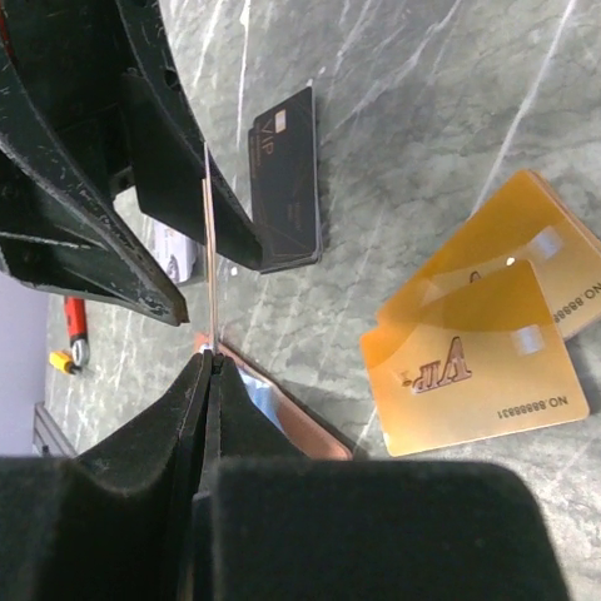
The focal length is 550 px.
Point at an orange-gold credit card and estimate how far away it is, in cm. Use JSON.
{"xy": [472, 378], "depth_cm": 19.8}
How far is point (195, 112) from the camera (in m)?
0.398
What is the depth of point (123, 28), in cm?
20.4
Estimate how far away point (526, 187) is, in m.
0.183
